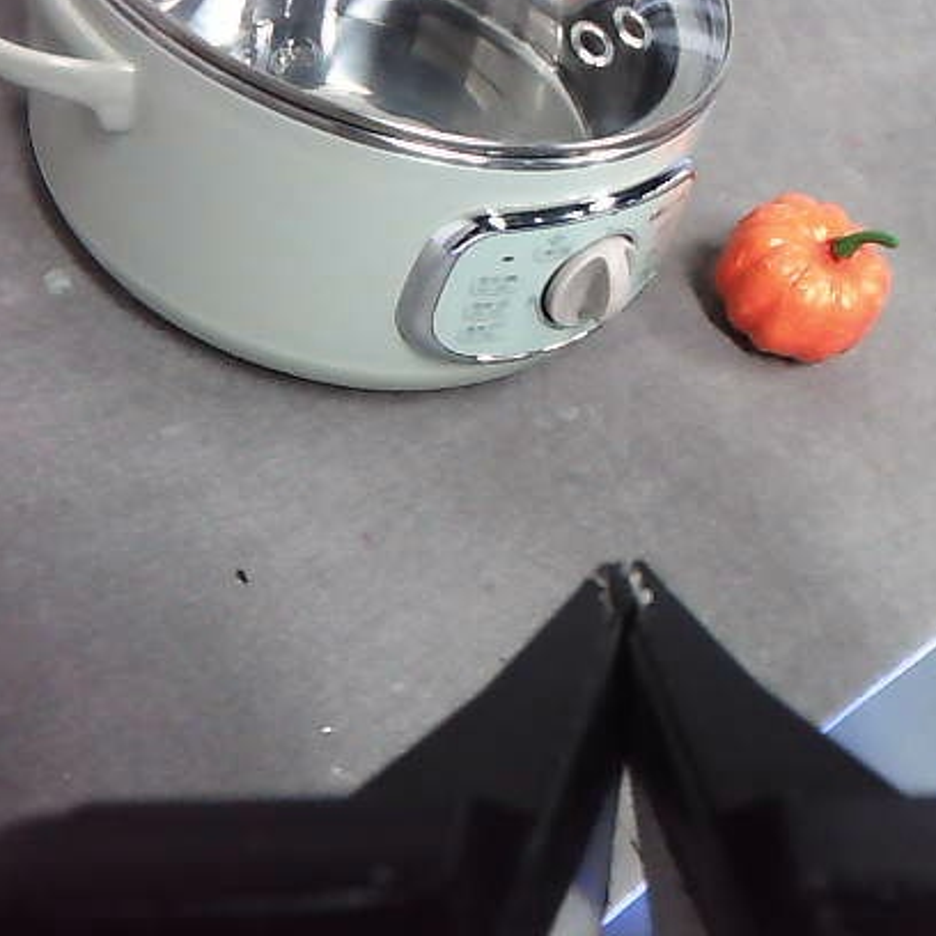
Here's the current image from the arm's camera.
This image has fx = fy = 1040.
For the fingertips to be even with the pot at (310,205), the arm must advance 0.199 metres.
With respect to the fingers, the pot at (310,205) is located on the left.
